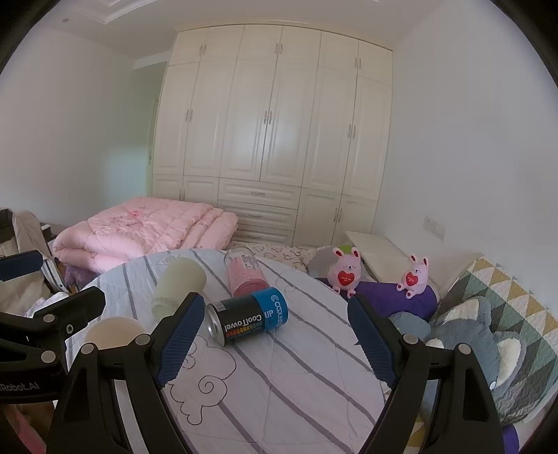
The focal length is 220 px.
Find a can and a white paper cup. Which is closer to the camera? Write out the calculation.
Can: at (231, 319), depth ≈ 26.2 cm
White paper cup: at (115, 331), depth ≈ 16.2 cm
Depths: 16.2 < 26.2
Closer to the camera: white paper cup
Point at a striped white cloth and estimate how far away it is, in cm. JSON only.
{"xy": [295, 388], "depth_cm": 22.0}
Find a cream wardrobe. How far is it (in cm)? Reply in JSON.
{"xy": [274, 118], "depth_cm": 174.9}
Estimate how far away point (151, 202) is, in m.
1.467
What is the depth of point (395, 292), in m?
0.698
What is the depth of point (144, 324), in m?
0.273
